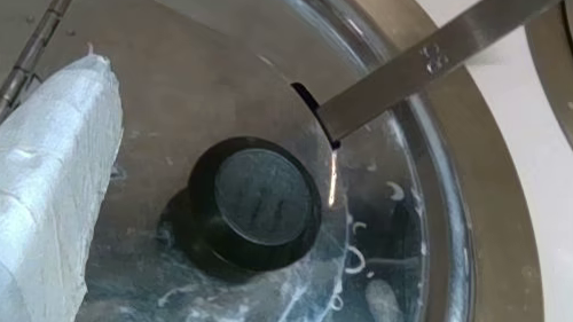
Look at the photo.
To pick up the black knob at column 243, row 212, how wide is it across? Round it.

4 cm.

